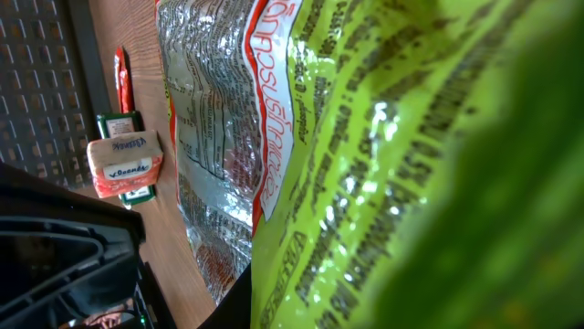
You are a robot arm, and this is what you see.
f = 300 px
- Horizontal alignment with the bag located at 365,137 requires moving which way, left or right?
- Right
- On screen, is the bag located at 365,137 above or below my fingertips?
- Above
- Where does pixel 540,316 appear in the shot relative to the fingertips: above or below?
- Below
